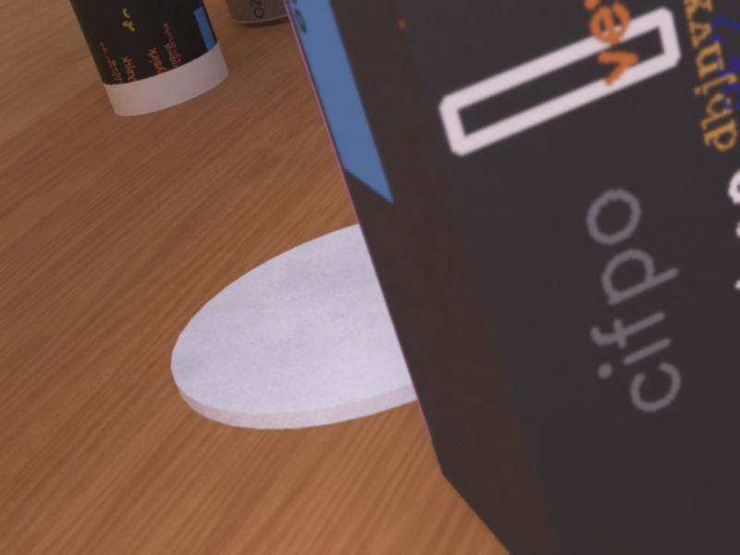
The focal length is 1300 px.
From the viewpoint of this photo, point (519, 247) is 0.168 m away.
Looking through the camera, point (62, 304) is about 0.389 m away.
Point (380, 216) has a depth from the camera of 0.206 m.
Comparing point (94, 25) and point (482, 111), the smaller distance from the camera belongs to point (482, 111).
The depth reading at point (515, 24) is 0.158 m.
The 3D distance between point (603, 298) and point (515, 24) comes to 0.040 m.
